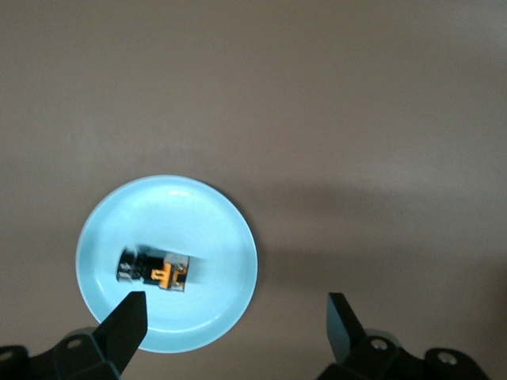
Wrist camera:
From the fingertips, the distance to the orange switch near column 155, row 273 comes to 0.16 metres.
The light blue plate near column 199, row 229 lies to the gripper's left.
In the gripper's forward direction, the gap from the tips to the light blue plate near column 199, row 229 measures 0.16 metres.
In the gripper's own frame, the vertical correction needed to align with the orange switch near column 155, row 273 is 0.03 metres down.
